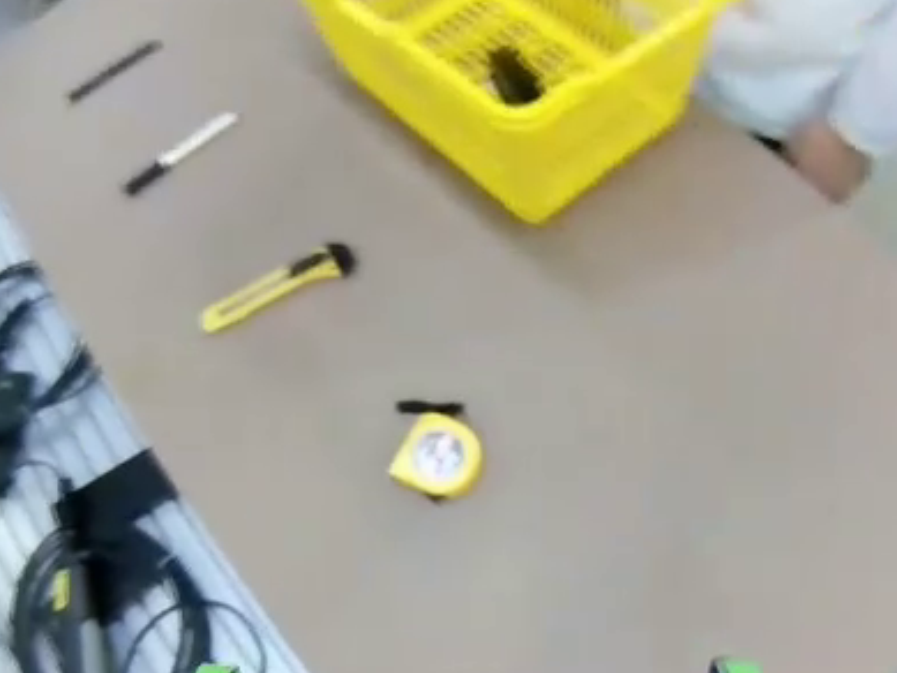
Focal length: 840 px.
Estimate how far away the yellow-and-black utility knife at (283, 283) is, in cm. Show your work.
True size ≈ 14.3 cm
Edges: (202, 319), (352, 253)
Size in pixels = sqrt((352 - 202)^2 + (319 - 253)^2) = 164 px
Distance from the camera = focal length * true size / size in pixels = 840 * 14.3 / 164 = 73.2 cm
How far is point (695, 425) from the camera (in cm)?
63.0
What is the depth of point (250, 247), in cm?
73.3
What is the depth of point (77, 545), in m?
0.769
